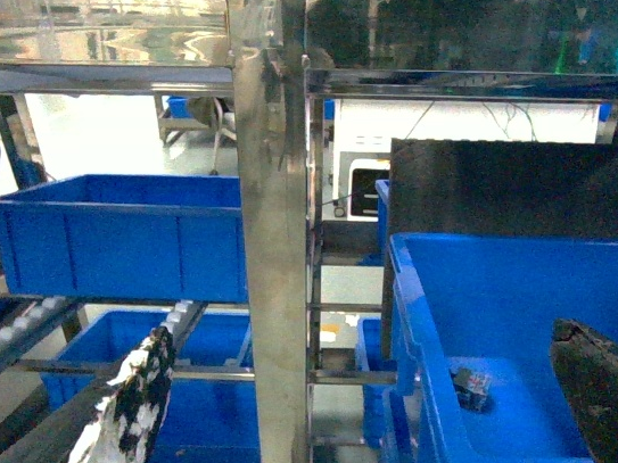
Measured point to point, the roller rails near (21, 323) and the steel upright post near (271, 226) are 26.0 inches apart.
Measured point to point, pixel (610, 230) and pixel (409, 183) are 10.0 inches apart.
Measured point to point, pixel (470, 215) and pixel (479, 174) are 2.0 inches apart.
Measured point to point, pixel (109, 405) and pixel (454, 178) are 20.2 inches apart.
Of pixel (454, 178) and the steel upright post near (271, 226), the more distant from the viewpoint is pixel (454, 178).
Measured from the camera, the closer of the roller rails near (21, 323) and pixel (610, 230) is pixel (610, 230).
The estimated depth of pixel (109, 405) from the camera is 2.9 inches.
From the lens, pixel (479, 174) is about 21.0 inches away.
